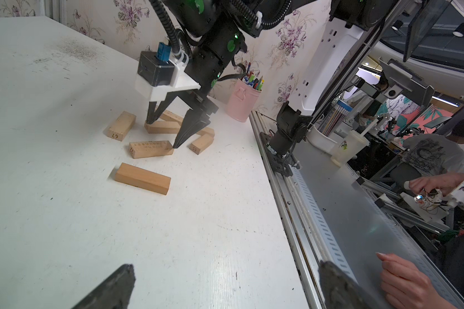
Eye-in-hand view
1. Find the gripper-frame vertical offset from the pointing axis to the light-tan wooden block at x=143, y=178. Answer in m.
Move the gripper 0.049 meters down.
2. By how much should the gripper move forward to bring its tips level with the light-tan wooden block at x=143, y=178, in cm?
The light-tan wooden block at x=143, y=178 is 17.1 centimeters ahead.
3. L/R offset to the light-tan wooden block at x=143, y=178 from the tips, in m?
Close to 0.127 meters left.
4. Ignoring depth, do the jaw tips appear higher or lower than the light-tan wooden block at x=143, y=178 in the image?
The jaw tips are lower in the image.
